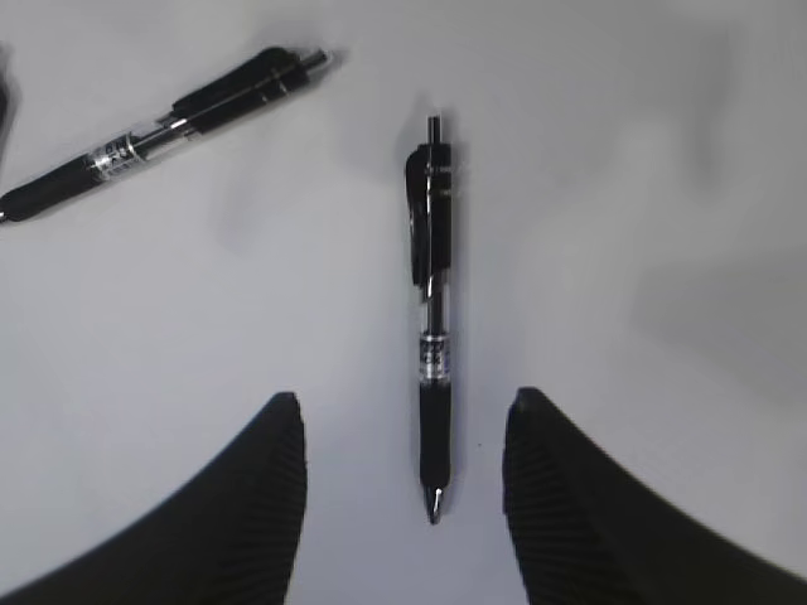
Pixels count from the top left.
[request] Does the black pen appear on the left or right relative to the tool tip?
[reply] right
[request] Along the approach direction, how far is the black pen past the fingertips? (Unit: mm) Just the number.
[reply] 92
